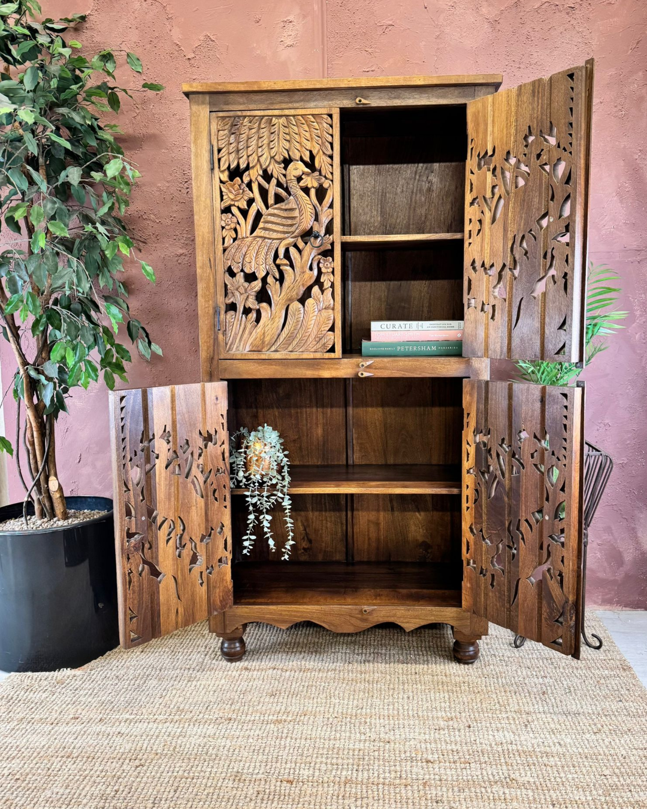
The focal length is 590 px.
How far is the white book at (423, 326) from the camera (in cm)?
215.8
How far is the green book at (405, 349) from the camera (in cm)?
215.4
